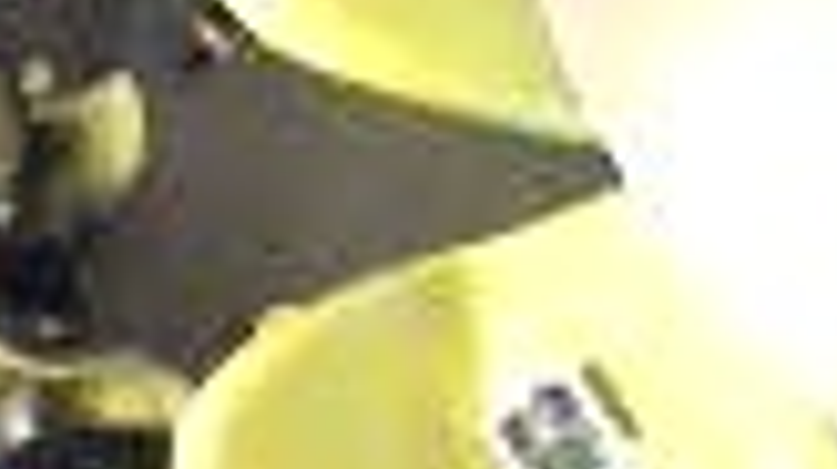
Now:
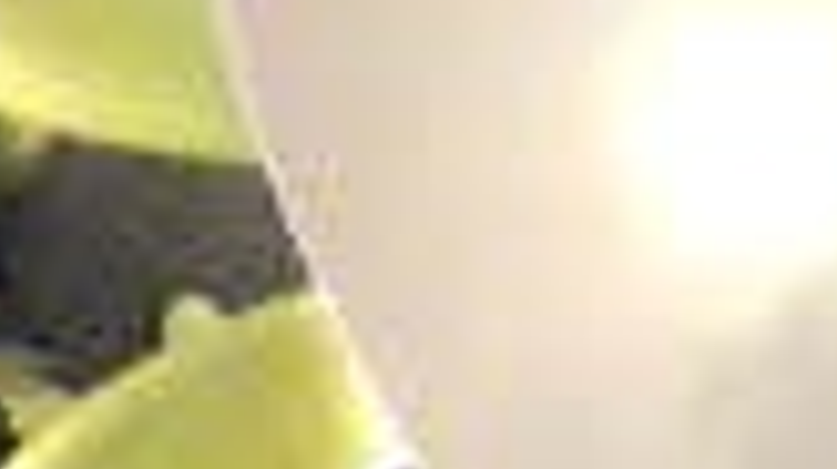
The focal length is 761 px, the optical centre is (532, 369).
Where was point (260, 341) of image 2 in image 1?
[423, 280]
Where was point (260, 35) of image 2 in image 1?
[576, 13]
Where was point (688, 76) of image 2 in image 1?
[809, 25]
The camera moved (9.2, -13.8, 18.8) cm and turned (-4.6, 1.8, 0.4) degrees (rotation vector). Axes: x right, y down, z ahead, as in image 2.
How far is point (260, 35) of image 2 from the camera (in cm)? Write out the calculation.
In image 1: (576, 13)
Lens distortion: too large to triangulate
Estimated depth ≈ 21.1 cm
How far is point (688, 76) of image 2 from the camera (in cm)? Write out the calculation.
In image 1: (809, 25)
Lens distortion: too large to triangulate
Estimated depth ≈ 13.9 cm
